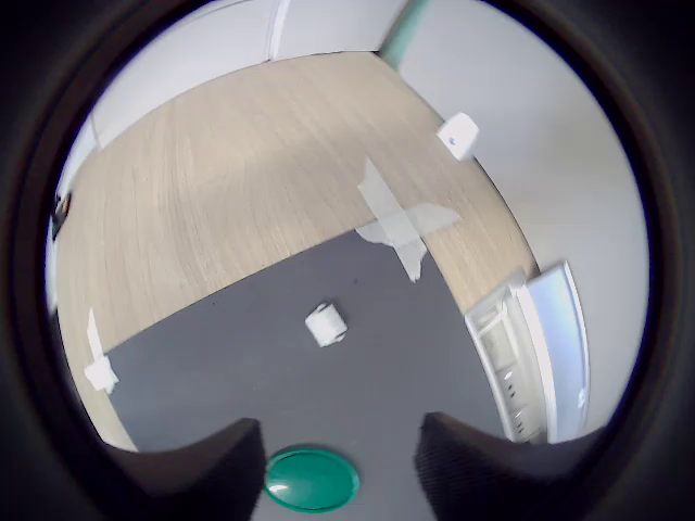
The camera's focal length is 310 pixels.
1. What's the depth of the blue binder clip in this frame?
I can't tell, because I don't see any blue binder clip.
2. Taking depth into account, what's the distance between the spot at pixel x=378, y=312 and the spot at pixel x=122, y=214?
30.1 cm
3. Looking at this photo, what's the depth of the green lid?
19.7 cm
